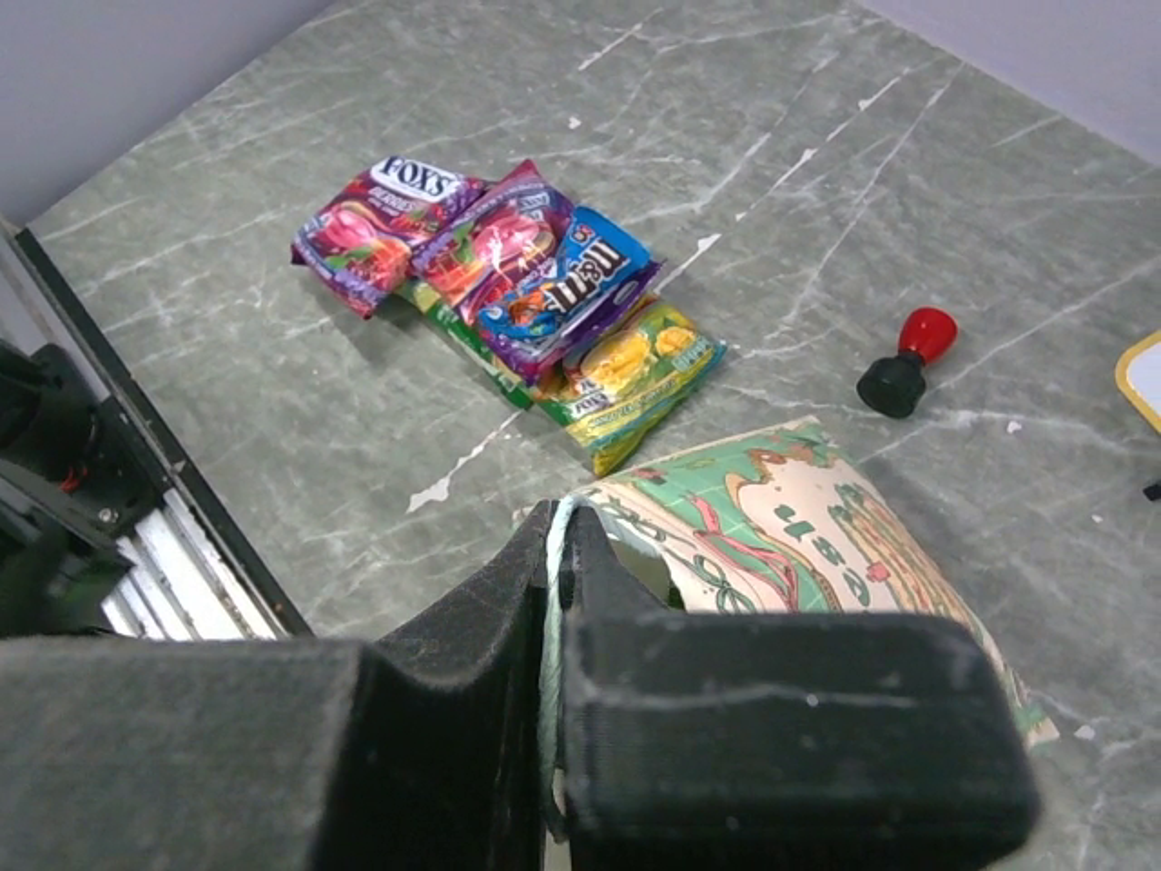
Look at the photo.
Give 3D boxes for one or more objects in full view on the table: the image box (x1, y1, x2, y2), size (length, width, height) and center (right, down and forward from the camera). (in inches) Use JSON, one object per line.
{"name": "yellow snack bag", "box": [533, 296, 724, 477], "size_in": [4.8, 3.0, 1.5], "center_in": [1.4, -1.5, 20.3]}

